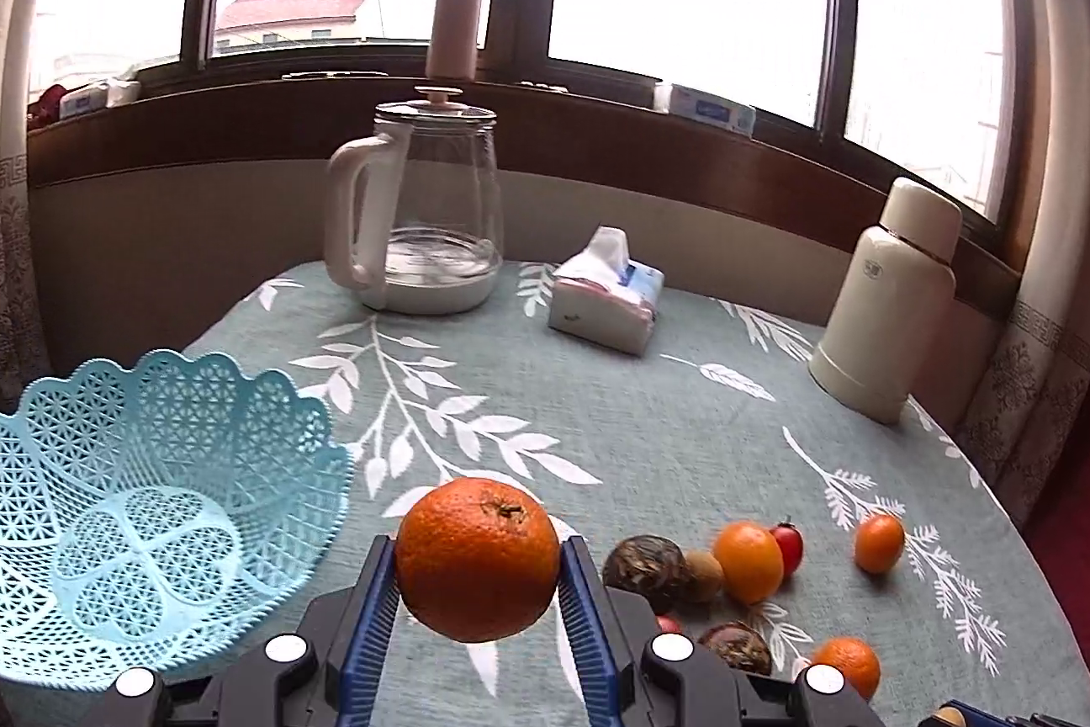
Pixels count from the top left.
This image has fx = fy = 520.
> The light blue lattice basket located at (x=123, y=522) stays put while the tissue pack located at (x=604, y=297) is moved to it. Is that move closer to the camera or farther from the camera?
Closer
> hey, quick one: which side does the light blue lattice basket located at (x=123, y=522) need to scoot toward to be centred horizontally in the picture?
Right
> Which way along the image's horizontal axis does the light blue lattice basket located at (x=123, y=522) need to go to meet the tissue pack? Reply with left or right.
Right
> On the screen, to get to the tissue pack, which vertical direction does the light blue lattice basket located at (x=123, y=522) need to take?
Up
